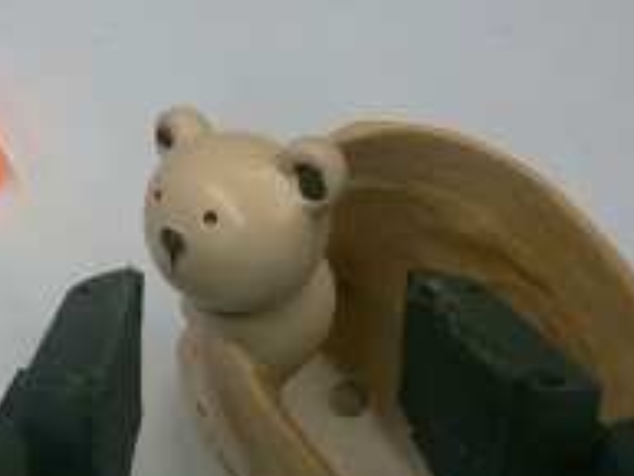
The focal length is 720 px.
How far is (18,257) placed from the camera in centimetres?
19.6

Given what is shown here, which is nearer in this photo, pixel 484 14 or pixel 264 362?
pixel 264 362

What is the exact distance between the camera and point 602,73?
0.251m

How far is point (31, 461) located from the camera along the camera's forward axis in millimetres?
68

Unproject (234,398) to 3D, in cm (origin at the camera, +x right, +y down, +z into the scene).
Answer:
(-1.1, 2.1, 9.4)

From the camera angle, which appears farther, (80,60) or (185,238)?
(80,60)

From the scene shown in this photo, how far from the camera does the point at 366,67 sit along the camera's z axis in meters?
0.244

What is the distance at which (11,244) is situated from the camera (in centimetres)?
19.8

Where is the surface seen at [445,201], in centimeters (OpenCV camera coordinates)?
(2.4, -0.7, 14.2)

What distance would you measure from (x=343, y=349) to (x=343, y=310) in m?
0.014

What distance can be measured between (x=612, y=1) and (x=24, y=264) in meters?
0.217

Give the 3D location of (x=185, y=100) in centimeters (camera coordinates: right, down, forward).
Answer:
(-4.3, -4.4, 23.0)

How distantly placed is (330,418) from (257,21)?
140 millimetres

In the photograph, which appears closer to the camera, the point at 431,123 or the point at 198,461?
the point at 198,461

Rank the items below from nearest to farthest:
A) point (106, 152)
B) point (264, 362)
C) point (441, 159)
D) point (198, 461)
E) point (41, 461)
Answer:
point (41, 461) < point (264, 362) < point (441, 159) < point (198, 461) < point (106, 152)

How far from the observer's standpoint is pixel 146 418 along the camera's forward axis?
0.583ft

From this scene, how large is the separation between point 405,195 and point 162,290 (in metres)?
0.086

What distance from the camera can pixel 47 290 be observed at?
192mm

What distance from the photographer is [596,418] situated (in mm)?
76

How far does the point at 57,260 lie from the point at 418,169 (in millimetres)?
112

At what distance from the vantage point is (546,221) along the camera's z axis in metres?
0.114

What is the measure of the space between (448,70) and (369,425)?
0.123 meters

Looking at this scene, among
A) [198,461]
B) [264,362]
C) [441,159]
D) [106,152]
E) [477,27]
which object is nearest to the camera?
[264,362]
